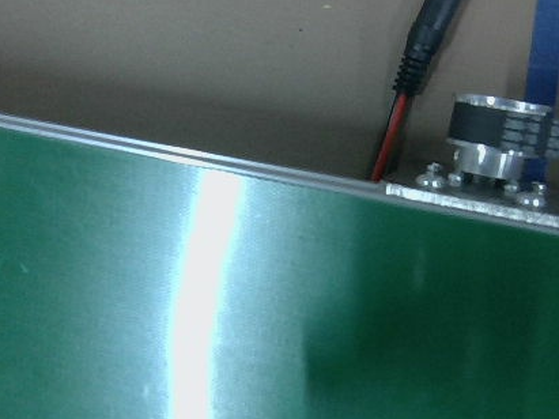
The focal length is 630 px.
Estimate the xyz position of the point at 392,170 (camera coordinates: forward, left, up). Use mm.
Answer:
(219, -40, 14)

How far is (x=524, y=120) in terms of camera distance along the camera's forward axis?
6.30 inches

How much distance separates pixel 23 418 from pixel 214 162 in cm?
10.6

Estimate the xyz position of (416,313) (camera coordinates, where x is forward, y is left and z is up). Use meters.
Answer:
(0.155, -0.035, -0.026)

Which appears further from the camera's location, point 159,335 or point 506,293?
point 159,335

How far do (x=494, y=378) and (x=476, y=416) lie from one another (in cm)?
1.2

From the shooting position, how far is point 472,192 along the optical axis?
156mm

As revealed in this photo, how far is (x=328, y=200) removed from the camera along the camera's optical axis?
0.516 feet

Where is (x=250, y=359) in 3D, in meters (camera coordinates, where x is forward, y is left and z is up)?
(0.173, 0.008, -0.041)

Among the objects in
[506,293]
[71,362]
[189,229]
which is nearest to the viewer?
[506,293]

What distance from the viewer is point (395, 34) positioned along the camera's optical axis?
21.2cm

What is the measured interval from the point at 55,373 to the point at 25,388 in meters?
0.013

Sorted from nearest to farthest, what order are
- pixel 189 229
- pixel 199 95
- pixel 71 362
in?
pixel 189 229 < pixel 71 362 < pixel 199 95

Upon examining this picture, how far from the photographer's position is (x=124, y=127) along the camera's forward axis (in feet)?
0.818

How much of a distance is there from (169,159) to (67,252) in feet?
0.143

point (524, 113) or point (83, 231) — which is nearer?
point (524, 113)

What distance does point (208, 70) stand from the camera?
235 mm

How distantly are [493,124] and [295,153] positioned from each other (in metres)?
0.082

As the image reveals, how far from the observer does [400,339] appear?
0.158m

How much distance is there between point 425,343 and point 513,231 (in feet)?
0.118

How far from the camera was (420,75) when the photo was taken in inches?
8.09

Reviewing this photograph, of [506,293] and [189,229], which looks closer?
[506,293]

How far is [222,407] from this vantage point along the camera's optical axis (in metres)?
0.178
